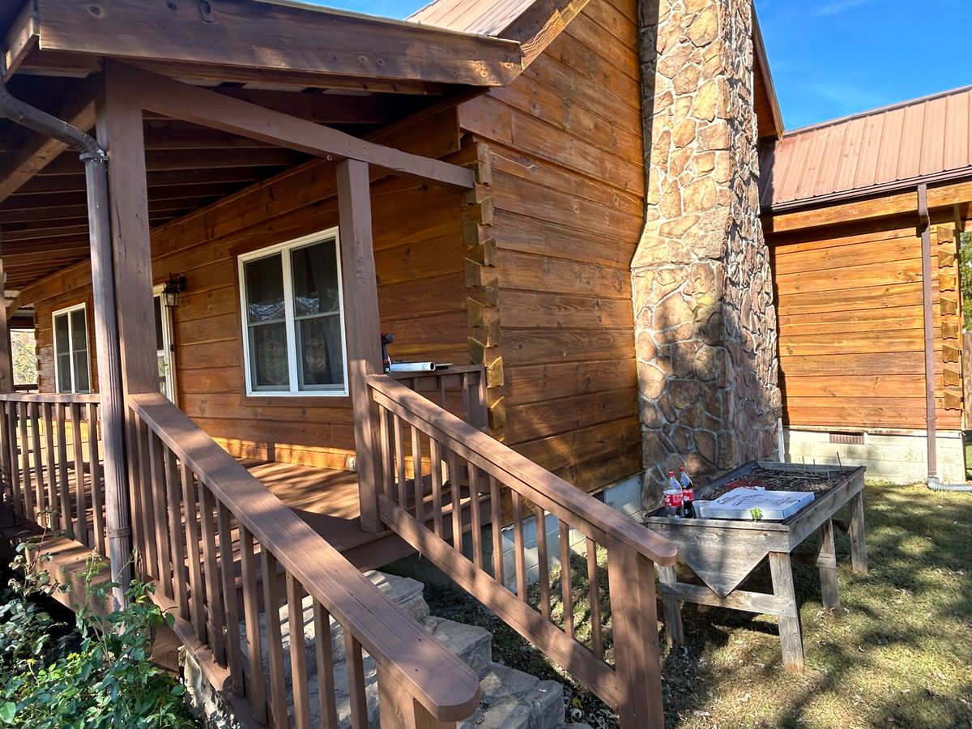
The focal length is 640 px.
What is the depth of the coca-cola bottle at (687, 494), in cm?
381.2
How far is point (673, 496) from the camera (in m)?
3.814
